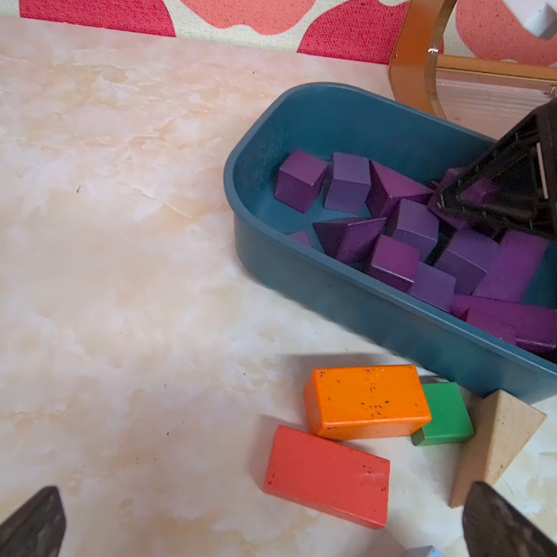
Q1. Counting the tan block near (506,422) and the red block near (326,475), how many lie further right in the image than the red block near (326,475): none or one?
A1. one

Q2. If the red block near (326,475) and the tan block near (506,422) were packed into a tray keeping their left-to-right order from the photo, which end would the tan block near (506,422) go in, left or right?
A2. right

